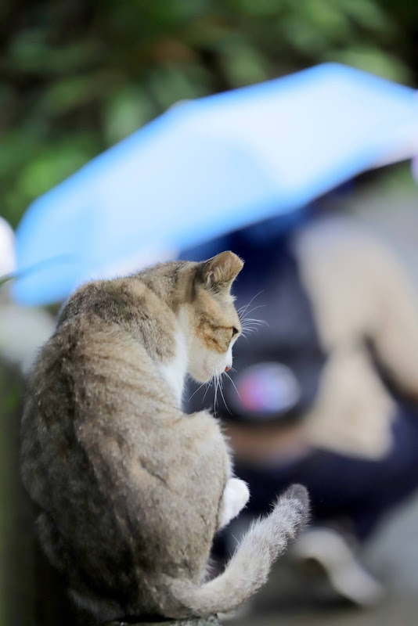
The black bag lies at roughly 2.20 m from the camera.
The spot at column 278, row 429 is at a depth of 2.31 m.
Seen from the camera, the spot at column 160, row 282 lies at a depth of 2.11 m.
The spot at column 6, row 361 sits 2.21 m from the camera.
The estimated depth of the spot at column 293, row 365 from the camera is 2.33 m.
